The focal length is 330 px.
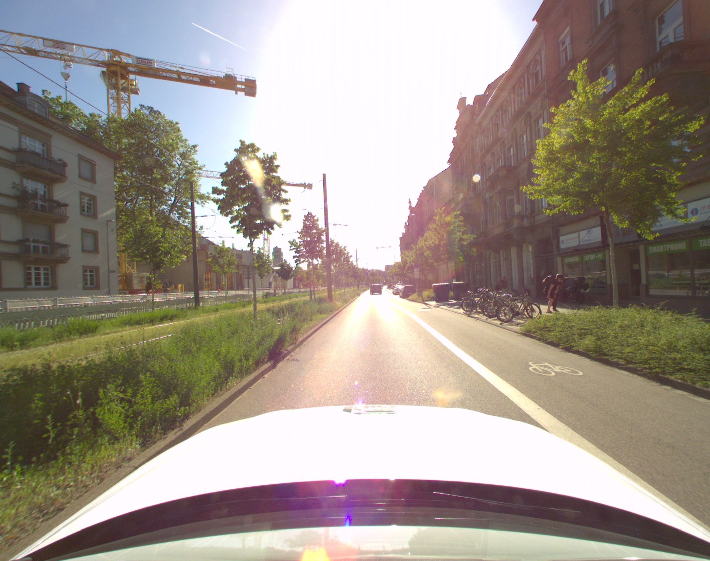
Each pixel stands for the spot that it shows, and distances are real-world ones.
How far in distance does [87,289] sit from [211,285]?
45784mm

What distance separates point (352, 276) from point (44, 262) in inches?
1603

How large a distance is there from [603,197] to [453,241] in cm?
1896

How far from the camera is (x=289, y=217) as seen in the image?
29.9ft

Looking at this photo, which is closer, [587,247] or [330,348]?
[330,348]

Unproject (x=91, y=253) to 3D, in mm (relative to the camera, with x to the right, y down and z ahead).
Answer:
(-23053, -2359, 29288)

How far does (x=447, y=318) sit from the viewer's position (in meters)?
13.8

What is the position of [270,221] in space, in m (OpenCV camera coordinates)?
(-2.30, -1.60, 9.01)

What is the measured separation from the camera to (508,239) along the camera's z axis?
23.5m

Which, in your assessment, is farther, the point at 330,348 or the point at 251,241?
the point at 251,241

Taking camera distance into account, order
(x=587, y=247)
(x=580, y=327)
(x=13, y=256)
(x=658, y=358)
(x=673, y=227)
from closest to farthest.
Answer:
1. (x=658, y=358)
2. (x=580, y=327)
3. (x=673, y=227)
4. (x=587, y=247)
5. (x=13, y=256)

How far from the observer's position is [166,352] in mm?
7192

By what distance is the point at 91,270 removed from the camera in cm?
2952

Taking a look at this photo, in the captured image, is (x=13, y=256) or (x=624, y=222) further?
(x=13, y=256)

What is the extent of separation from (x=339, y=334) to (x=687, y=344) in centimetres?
779

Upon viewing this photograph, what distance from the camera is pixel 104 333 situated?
13.5 m

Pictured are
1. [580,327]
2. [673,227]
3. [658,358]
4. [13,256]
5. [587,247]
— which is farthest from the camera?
[13,256]

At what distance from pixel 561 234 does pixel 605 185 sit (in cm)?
1152

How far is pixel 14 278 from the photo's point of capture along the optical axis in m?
23.2

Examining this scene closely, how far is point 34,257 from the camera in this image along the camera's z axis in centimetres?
2380

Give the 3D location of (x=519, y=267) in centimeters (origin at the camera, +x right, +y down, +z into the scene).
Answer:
(1228, -96, 2390)

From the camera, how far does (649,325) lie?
6242 millimetres

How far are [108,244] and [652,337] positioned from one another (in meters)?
38.5
